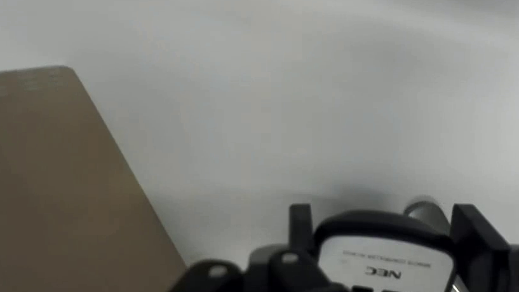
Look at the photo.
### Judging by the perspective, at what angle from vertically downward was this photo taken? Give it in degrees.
16

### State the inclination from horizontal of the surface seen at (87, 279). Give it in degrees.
89

